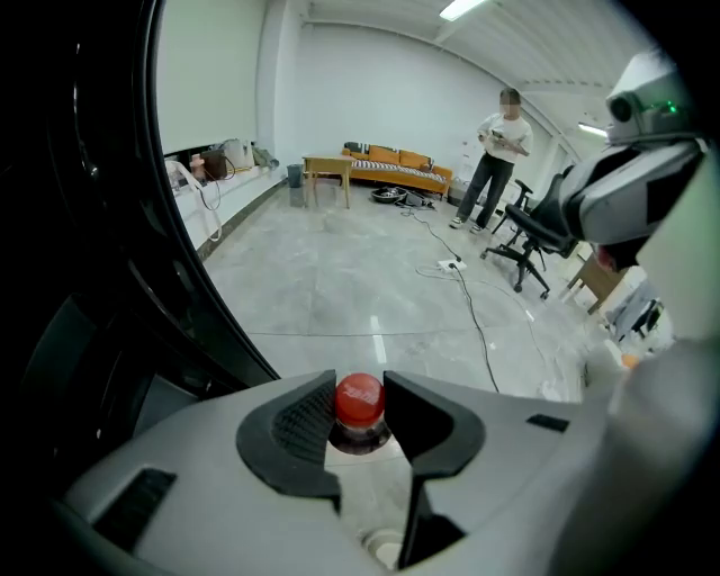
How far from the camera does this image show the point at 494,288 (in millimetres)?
1003

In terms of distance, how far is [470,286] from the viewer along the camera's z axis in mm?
978

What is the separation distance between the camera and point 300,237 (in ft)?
3.673

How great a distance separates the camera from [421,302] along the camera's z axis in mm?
820

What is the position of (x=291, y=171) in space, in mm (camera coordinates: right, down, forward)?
(-936, -1615, 1975)

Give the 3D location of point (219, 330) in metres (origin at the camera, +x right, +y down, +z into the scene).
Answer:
(-0.147, 0.044, 0.146)

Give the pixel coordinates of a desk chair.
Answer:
(532,230)

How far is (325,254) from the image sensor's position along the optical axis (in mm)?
1001

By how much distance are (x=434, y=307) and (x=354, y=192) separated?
6.642 ft

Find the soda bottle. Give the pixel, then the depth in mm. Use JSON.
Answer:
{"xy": [360, 407], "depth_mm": 95}

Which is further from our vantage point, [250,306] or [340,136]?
[340,136]

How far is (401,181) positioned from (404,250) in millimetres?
1913

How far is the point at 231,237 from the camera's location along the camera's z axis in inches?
40.75

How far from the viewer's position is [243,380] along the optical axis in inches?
7.64

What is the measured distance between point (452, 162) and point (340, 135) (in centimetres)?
220.5

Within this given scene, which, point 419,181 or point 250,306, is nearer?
point 250,306

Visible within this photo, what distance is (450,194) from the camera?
2574mm

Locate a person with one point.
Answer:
(492,156)

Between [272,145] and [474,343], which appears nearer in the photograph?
[474,343]

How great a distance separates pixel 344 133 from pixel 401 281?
2956 mm
